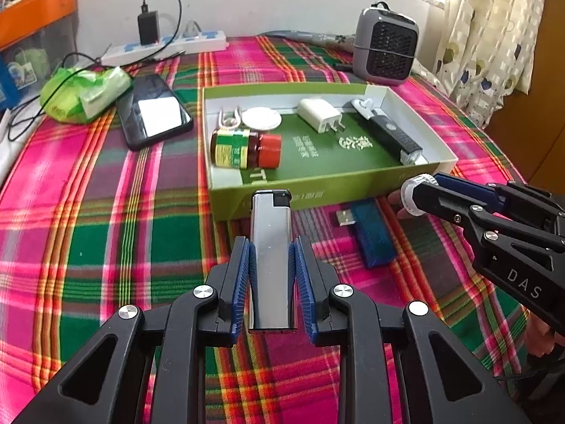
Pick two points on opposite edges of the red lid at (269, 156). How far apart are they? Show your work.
Actual size ≈ 2.8 cm
Endpoints: (269, 168), (271, 134)
Apparent size = √((271 - 269)² + (168 - 134)²) = 34 px
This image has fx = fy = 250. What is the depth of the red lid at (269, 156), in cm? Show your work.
Depth = focal length · actual size / apparent size = 250 · 2.8 / 34 = 20.6 cm
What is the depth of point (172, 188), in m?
0.194
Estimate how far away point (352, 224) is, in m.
0.174
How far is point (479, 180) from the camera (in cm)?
23.5
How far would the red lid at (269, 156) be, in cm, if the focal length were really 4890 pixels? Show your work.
Depth = focal length · actual size / apparent size = 4890 · 2.8 / 34 = 402.7 cm
